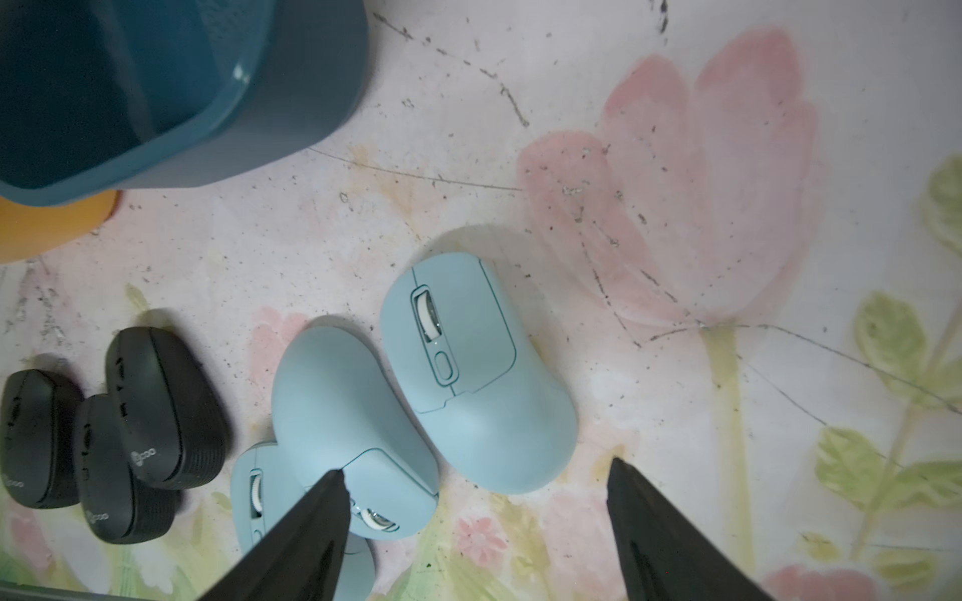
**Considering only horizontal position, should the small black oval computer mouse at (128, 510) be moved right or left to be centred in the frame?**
right

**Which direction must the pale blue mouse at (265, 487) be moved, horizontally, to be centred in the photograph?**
right

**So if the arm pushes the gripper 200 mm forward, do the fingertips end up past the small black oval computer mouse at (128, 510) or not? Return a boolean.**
True

